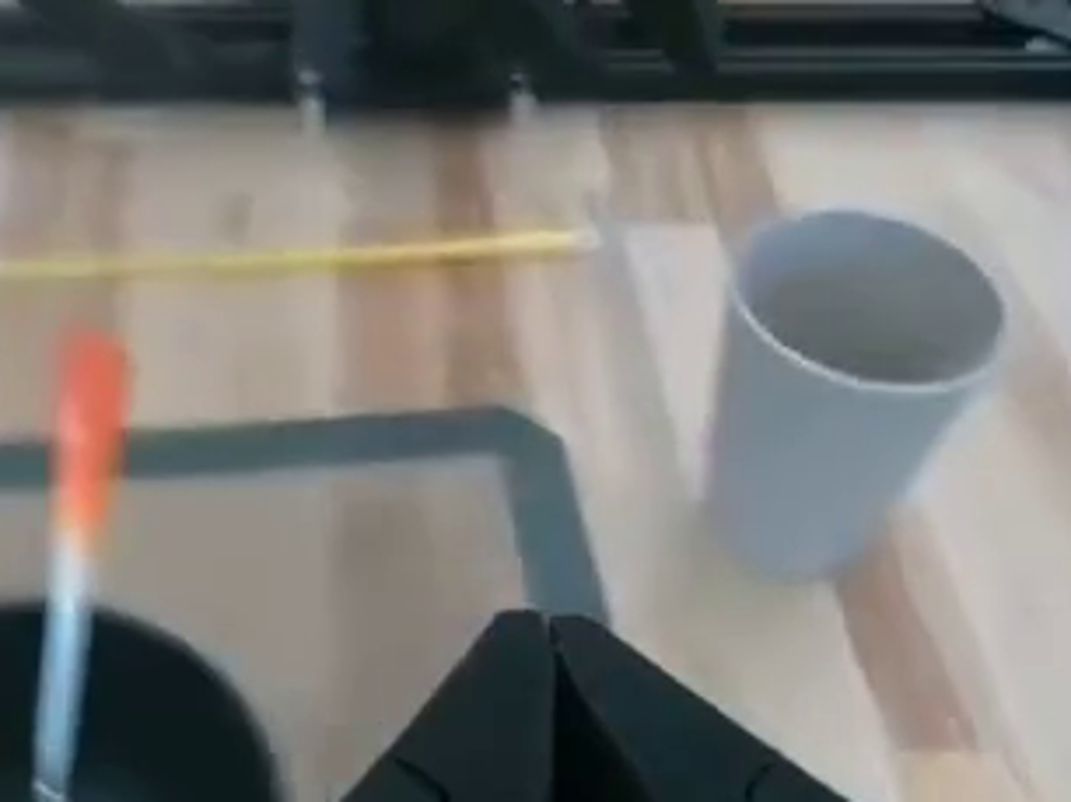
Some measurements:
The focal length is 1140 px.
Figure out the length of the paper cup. 4.6 in
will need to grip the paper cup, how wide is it 2.7 in
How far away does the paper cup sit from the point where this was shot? 12.1 in
